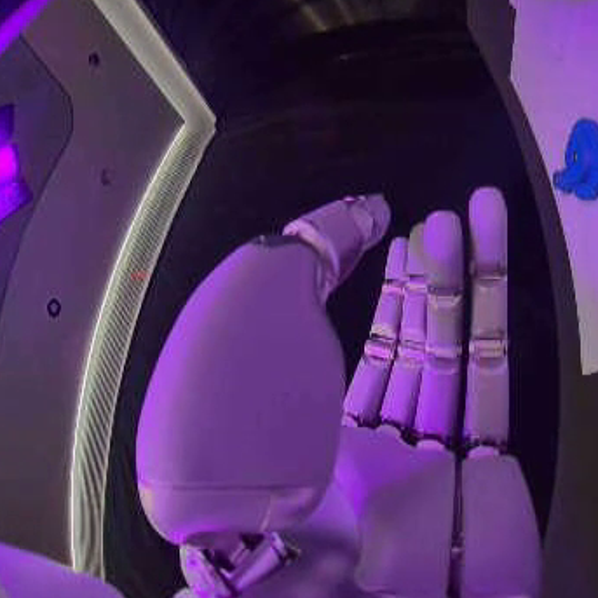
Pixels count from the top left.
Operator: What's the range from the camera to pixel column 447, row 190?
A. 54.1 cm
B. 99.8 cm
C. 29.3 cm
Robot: A
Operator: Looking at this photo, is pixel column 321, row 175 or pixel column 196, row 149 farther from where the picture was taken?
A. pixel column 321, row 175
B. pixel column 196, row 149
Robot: B
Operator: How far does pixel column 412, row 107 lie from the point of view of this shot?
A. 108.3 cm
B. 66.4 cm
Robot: B
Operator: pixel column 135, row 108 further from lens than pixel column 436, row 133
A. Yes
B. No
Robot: A
